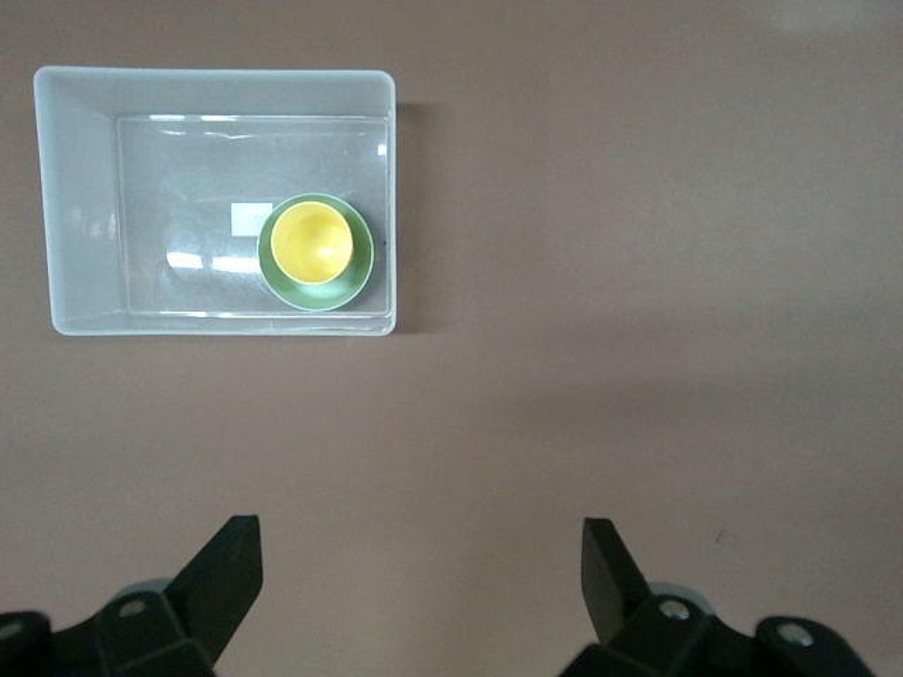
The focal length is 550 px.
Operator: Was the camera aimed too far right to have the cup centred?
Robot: yes
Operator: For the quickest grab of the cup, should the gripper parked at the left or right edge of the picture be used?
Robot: left
